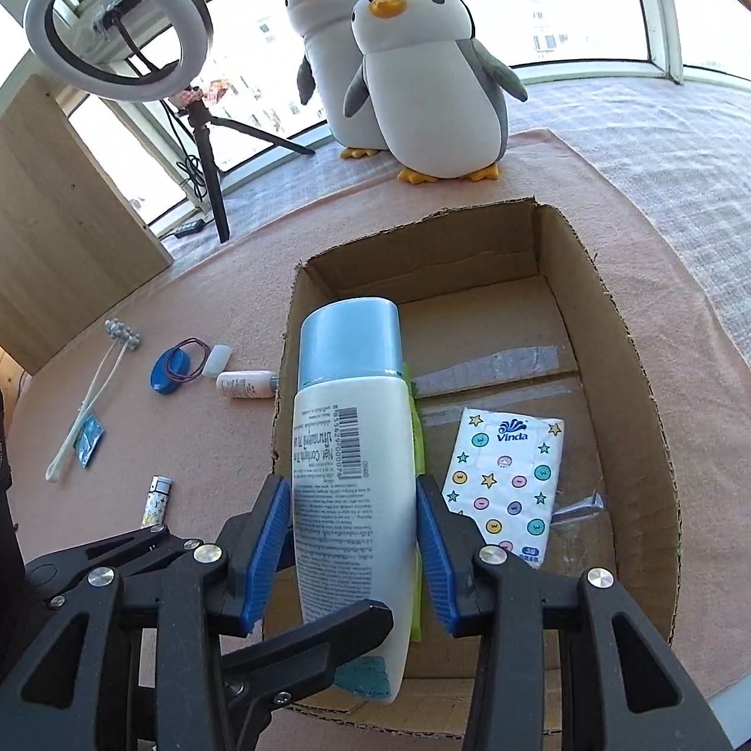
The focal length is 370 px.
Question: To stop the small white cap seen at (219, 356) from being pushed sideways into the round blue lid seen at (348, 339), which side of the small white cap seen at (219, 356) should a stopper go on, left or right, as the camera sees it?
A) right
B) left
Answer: A

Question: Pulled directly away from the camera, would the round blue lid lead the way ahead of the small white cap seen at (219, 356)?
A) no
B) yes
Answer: A

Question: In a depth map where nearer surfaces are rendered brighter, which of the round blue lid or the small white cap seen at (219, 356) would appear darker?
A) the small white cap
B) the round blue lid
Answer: A

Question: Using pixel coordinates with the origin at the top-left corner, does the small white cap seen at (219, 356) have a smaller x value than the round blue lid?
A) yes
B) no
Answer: A

